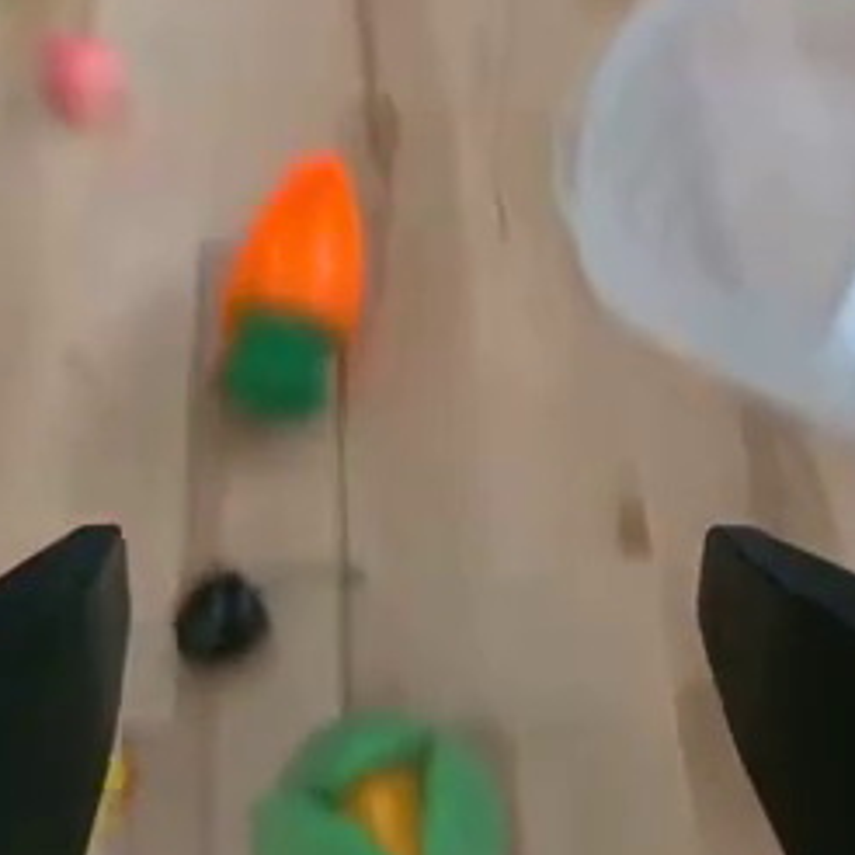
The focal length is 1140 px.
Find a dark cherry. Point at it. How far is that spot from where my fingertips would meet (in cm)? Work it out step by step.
Where the fingertips would meet: at (447, 578), depth ≈ 10.9 cm
Dark cherry: at (224, 627), depth ≈ 28.5 cm
Ahead = object depth - fingertip depth = 28.5 - 10.9 = 17.6 cm
Right of the fingertips ≈ -3.9 cm
Down from the fingertips ≈ 4.2 cm
Distance = √(ahead² + right² + down²) = √(17.6² + (-3.9)² + 4.2²) = 18.5 cm
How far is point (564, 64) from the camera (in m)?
0.41
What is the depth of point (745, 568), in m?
0.10
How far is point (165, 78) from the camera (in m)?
0.40
